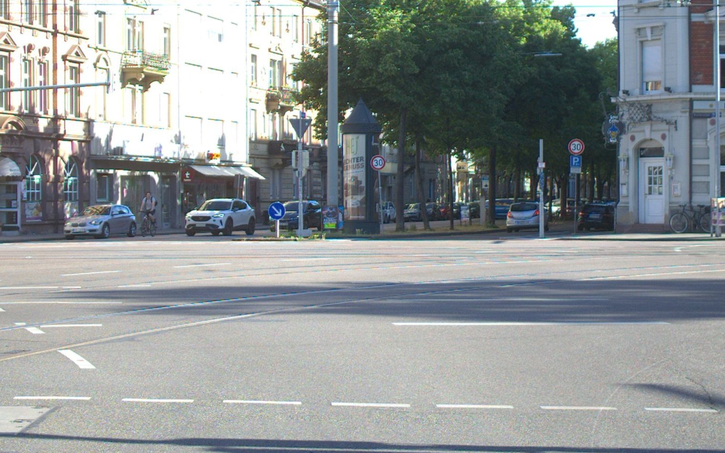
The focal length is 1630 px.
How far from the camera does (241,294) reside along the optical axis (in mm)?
21160

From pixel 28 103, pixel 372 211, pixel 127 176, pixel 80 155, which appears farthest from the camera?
pixel 127 176

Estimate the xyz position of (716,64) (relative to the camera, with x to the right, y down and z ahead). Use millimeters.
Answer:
(12502, -5680, 57756)

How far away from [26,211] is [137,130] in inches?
447

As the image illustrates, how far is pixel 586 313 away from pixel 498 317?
4.42 feet

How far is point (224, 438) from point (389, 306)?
32.3ft

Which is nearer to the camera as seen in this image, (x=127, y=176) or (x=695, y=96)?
(x=695, y=96)

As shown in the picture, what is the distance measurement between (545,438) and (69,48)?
6582 centimetres

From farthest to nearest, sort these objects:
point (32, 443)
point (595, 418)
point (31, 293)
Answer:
point (31, 293), point (595, 418), point (32, 443)

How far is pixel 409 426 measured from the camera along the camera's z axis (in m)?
10.1

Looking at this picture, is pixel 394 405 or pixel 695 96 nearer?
pixel 394 405

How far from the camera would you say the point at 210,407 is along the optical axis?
10771mm

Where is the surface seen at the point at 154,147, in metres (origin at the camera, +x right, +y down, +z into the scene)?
(-10.18, -3.86, 79.62)

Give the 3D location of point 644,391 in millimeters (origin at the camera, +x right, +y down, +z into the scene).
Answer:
(2057, 1200, 11942)

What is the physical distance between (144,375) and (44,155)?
5989 centimetres

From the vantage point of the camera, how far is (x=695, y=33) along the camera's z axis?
57.7 metres

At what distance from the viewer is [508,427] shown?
10.2m

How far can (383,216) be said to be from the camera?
65.3m

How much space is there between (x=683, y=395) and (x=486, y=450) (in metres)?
3.07

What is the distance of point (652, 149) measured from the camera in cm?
5948

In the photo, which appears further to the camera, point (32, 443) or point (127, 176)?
point (127, 176)

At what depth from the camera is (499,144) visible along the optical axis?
7875cm

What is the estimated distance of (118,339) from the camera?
50.3ft
